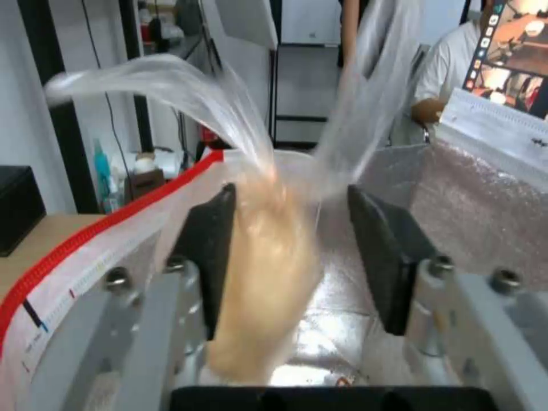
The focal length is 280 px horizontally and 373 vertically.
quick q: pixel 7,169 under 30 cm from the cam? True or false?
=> false
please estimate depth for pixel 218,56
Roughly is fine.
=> approximately 251 cm
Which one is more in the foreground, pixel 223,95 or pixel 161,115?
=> pixel 223,95
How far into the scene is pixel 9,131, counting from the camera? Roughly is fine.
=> approximately 65 cm
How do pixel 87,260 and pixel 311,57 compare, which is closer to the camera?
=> pixel 87,260
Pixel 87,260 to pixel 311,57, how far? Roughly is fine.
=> approximately 274 cm
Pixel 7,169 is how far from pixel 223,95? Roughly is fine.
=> approximately 69 cm
